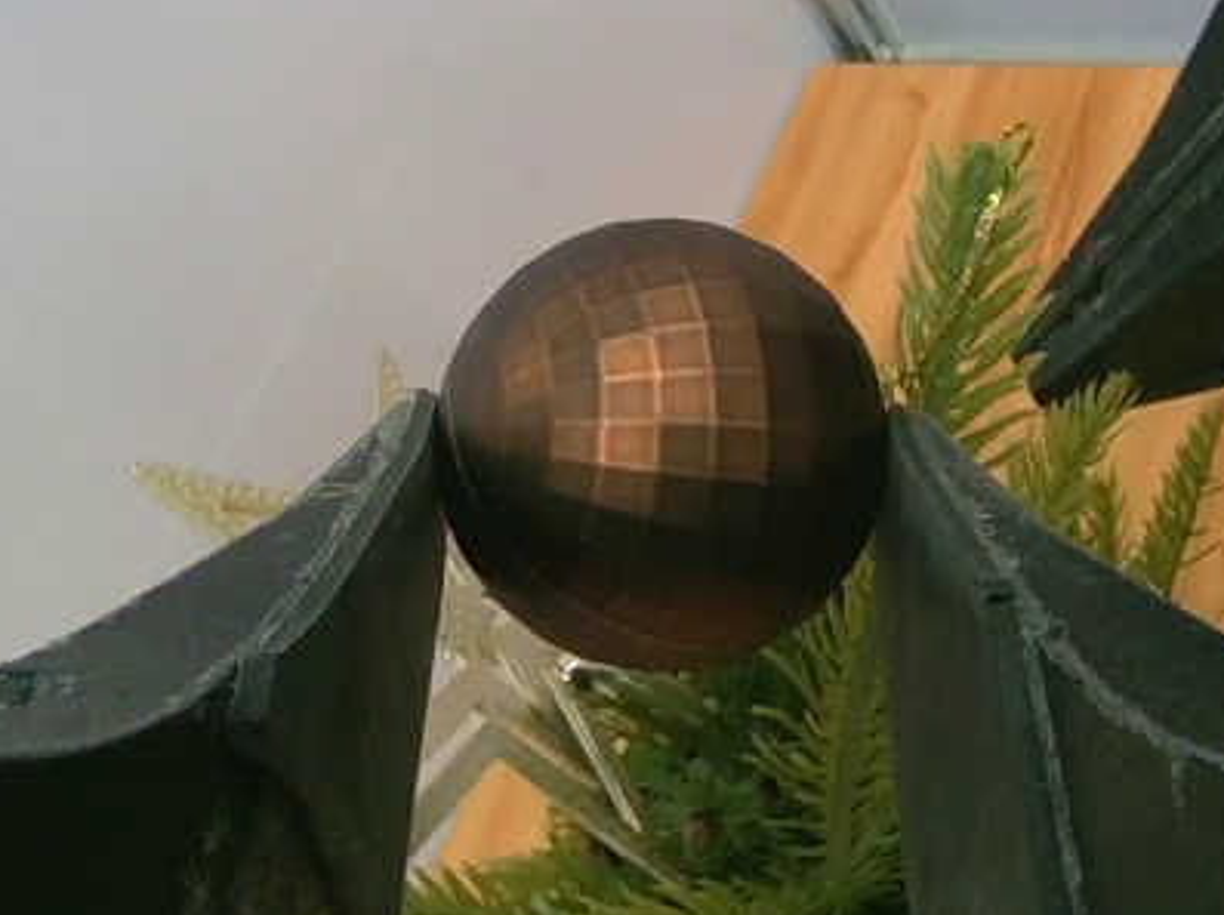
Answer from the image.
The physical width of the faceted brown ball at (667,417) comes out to 43 mm.
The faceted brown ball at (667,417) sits 125 mm from the camera.
